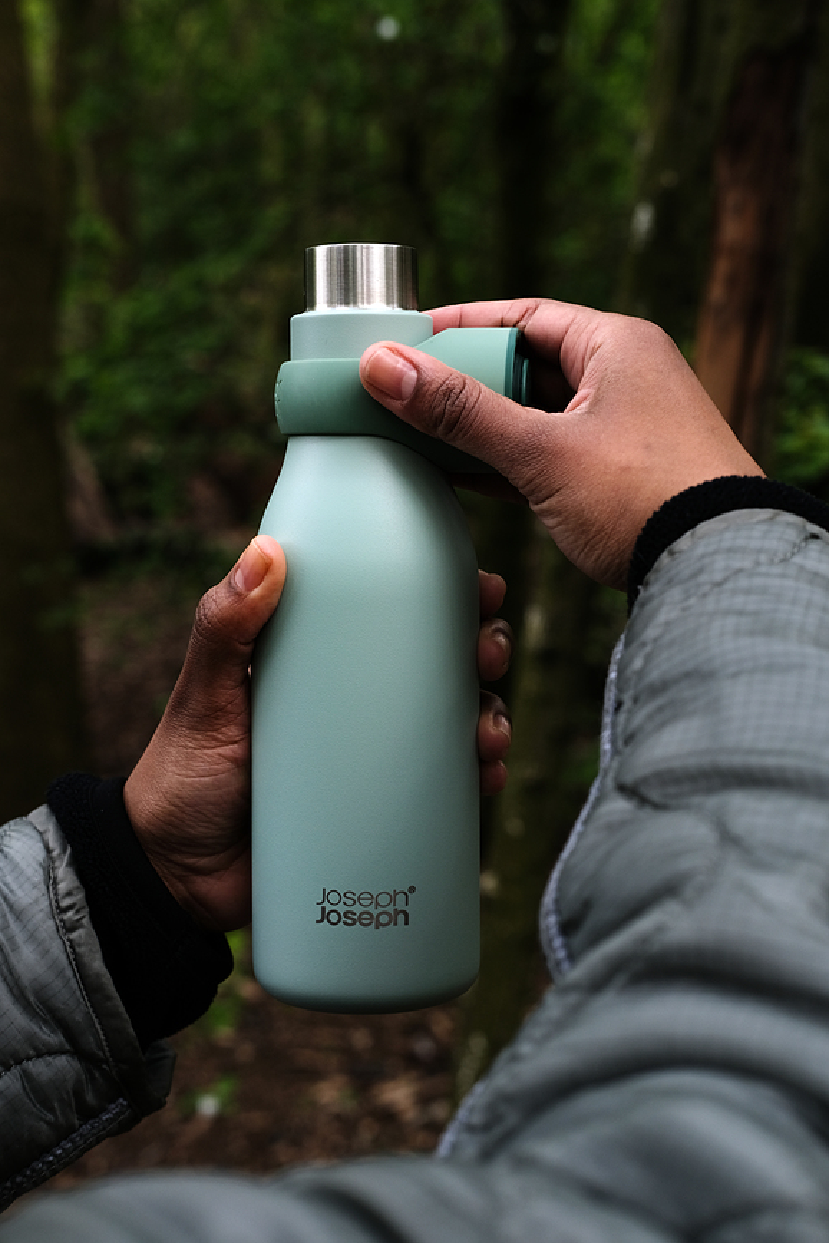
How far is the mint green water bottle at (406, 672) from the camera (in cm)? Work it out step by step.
Edge pixels: (411, 247), (348, 1010)
Real size ≈ 23.9 cm
Size in pixels = sqrt((411 - 348)^2 + (1010 - 247)^2) = 766 px
Focal length ≈ 1830 px
Distance = focal length * real size / size in pixels = 1830 * 23.9 / 766 = 57.1 cm
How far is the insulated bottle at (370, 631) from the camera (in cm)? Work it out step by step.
Edge pixels: (412, 247), (346, 1014)
Real size ≈ 24.1 cm
Size in pixels = sqrt((412 - 346)^2 + (1014 - 247)^2) = 770 px
Distance = focal length * real size / size in pixels = 1830 * 24.1 / 770 = 57.3 cm
